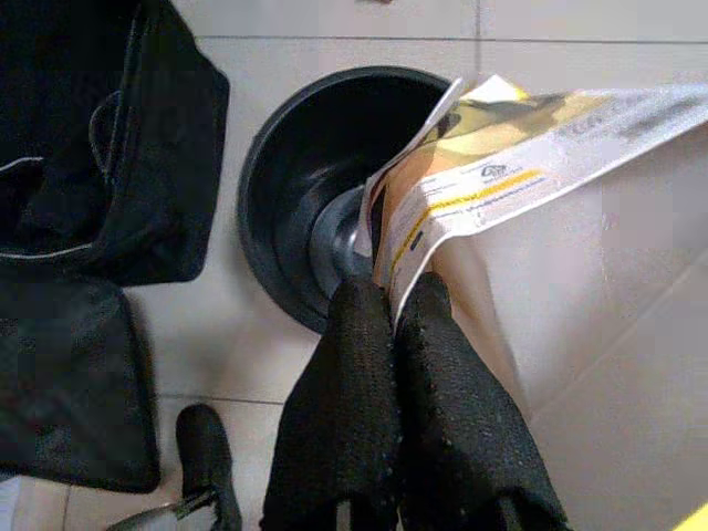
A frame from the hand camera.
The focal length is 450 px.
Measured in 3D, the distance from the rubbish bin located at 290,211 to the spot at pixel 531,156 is 44 cm.
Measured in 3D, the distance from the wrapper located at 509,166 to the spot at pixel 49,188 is 49 cm.
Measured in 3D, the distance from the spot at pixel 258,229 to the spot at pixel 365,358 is 36 cm.
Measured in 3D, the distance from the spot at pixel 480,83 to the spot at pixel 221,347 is 55 cm.
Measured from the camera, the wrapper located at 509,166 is 10 cm away.
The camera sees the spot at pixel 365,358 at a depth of 6 cm.
